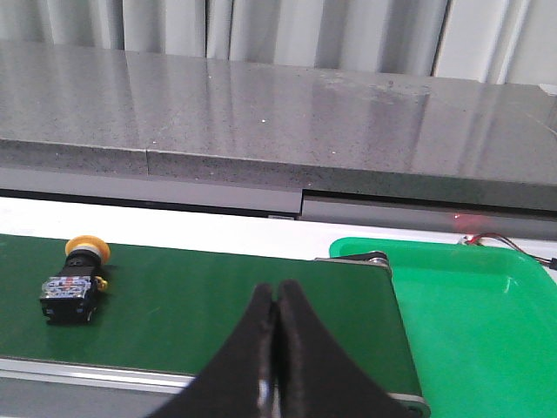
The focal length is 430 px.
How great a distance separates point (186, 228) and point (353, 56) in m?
0.744

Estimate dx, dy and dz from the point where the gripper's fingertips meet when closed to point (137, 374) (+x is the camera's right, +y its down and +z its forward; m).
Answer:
(-0.103, 0.095, 0.196)

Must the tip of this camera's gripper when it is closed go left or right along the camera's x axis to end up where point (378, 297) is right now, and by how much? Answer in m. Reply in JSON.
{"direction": "right", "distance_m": 0.091}

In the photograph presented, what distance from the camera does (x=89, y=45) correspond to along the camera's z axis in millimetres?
1149

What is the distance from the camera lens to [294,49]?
1113 mm

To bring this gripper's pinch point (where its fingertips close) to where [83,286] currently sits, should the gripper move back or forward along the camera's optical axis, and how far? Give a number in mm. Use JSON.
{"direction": "forward", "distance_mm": 224}

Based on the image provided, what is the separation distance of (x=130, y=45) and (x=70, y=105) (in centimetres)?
47.2

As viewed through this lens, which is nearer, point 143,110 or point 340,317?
point 340,317

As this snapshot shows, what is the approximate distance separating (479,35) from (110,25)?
922 millimetres

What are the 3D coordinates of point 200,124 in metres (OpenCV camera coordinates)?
(-0.121, -0.119, 0.692)

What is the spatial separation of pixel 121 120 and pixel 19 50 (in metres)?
0.564

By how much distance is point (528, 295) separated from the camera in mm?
509

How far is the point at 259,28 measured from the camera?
1.099m

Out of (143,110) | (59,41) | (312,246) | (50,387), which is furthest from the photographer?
(59,41)

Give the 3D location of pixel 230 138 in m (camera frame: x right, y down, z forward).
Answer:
(-0.069, -0.093, 0.653)

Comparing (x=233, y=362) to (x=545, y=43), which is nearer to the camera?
(x=233, y=362)

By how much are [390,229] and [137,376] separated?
0.427 metres

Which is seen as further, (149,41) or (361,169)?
(149,41)

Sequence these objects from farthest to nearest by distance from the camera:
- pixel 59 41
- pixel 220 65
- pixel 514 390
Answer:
1. pixel 59 41
2. pixel 220 65
3. pixel 514 390

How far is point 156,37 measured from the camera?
3.718 ft

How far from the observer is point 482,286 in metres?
0.530

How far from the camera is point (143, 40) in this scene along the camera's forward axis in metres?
1.127

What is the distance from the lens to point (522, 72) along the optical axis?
1.108 m

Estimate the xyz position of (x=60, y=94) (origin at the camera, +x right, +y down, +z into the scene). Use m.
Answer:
(-0.384, -0.186, 0.771)

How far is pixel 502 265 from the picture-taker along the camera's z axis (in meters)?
0.539

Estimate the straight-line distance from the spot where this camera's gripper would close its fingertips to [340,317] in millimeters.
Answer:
269

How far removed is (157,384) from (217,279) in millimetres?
111
